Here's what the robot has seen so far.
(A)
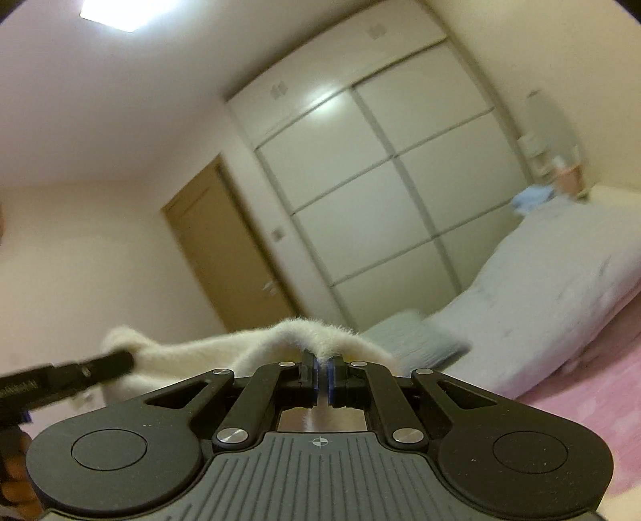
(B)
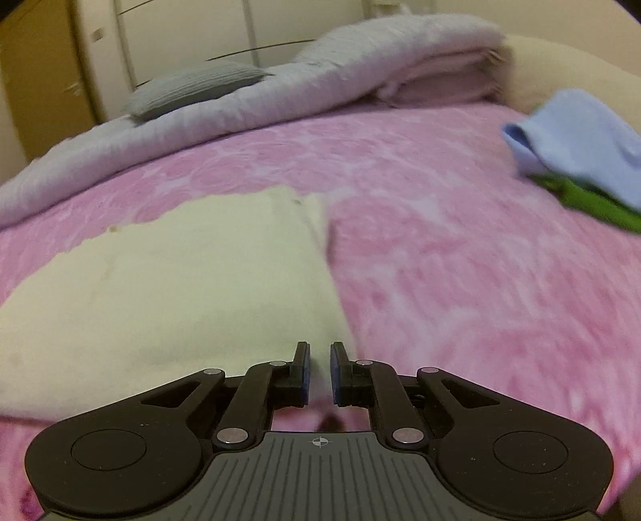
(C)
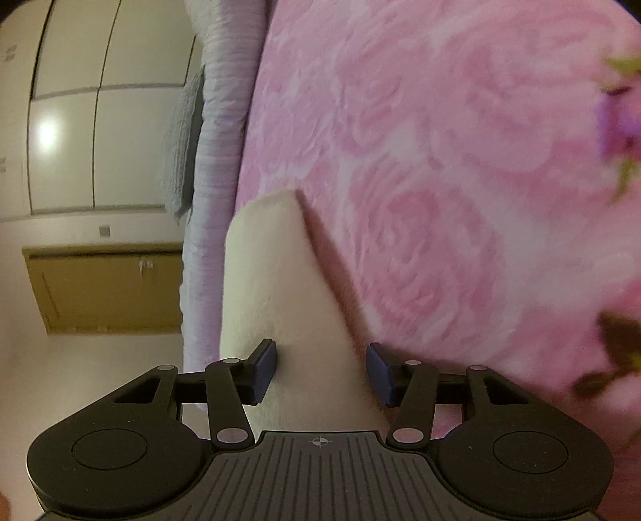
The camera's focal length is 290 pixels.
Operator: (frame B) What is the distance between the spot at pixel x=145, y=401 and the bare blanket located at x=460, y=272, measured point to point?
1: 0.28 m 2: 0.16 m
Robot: 1
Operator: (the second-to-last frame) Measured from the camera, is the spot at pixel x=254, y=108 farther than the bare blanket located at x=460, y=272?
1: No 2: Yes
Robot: 2
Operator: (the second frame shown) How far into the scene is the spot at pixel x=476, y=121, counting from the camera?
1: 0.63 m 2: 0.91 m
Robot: 1
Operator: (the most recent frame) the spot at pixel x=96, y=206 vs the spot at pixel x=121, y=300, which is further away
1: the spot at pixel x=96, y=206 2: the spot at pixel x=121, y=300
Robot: 2
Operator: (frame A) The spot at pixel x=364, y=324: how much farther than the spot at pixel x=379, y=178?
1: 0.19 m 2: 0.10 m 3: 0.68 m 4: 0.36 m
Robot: 4
